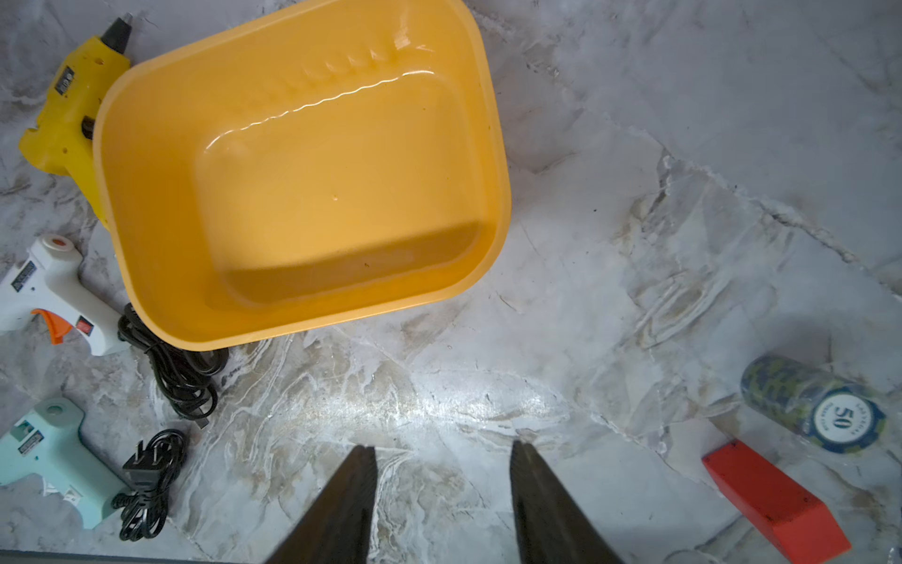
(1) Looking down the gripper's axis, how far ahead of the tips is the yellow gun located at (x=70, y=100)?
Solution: Close to 20.3 centimetres.
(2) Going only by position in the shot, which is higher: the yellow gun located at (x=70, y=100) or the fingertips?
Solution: The yellow gun located at (x=70, y=100) is higher in the shot.
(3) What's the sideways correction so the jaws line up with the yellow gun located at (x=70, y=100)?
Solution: 28.3 centimetres left to line up with the yellow gun located at (x=70, y=100).
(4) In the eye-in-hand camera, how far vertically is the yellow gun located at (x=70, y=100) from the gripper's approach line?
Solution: Approximately 9.5 centimetres up.
